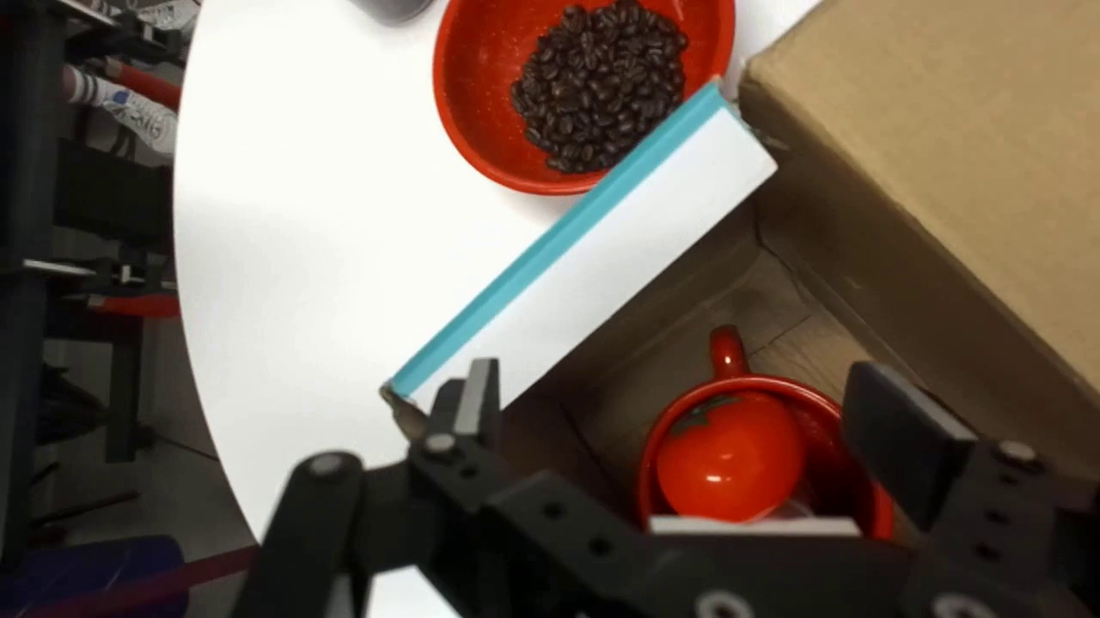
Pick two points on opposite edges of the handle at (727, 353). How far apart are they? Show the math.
Actual size: about 2.3 cm
Endpoints: (722, 325), (732, 376)
Apparent size = sqrt((732 - 722)^2 + (376 - 325)^2) = 52 px
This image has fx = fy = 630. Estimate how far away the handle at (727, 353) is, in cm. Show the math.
Distance from the camera = focal length * actual size / apparent size = 630 * 2.3 / 52 = 27.9 cm
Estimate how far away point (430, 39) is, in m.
0.416
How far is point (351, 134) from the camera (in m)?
0.431
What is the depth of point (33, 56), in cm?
46.9
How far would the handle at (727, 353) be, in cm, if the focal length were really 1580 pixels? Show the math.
Distance from the camera = focal length * actual size / apparent size = 1580 * 2.3 / 52 = 69.9 cm
